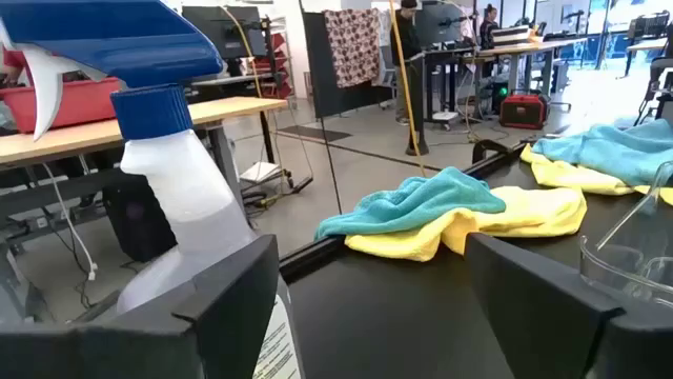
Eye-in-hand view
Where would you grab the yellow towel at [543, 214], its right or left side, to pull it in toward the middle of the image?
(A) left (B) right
A
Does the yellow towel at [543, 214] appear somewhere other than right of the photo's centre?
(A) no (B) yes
A
